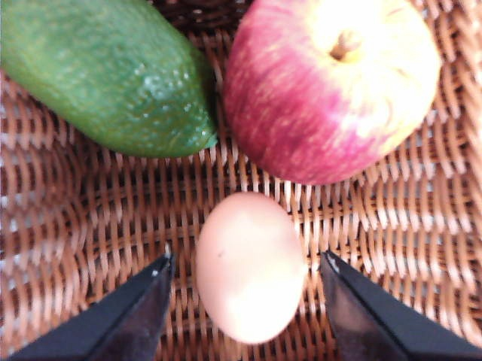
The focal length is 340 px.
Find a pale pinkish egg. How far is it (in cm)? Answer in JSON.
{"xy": [250, 261], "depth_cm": 12.4}
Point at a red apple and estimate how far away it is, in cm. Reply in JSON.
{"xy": [330, 84], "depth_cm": 9.4}
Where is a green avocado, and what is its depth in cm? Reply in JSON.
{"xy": [106, 63], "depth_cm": 10.2}
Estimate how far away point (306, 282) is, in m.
0.17
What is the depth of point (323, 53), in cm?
9.7
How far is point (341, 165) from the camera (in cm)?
10.8
